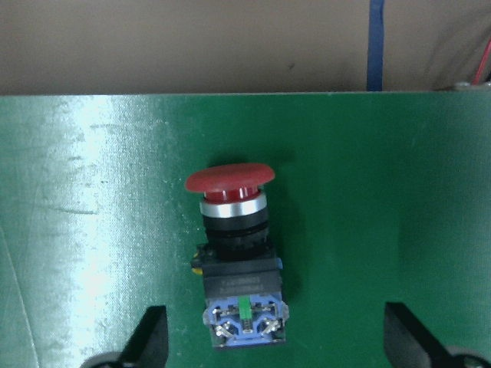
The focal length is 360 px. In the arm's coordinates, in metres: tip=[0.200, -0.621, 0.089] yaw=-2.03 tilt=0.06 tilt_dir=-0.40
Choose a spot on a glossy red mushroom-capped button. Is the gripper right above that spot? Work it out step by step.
Glossy red mushroom-capped button: pixel (225, 183)
Spot straight below the gripper: (273, 312)
Error right in the picture ≈ -0.019 m
Error up in the picture ≈ 0.059 m
Picture right, in the arm's axes = (cos(yaw), sin(yaw)) = (cos(-2.03), sin(-2.03)) = (-0.443, -0.896)
Picture up, in the arm's axes = (-sin(yaw), cos(yaw)) = (0.896, -0.443)
Move = error right × picture right + error up × picture up = -0.019 × (-0.443, -0.896) + 0.059 × (0.896, -0.443) = (0.061, -0.009) m
Target = tip + move = (0.200, -0.621) + (0.061, -0.009) = (0.261, -0.630) m
Distance to move = √(0.061² + (-0.009)²) = 0.062 m
Lined up (within 0.02 m)? 0.062 ≥ 0.02, so no
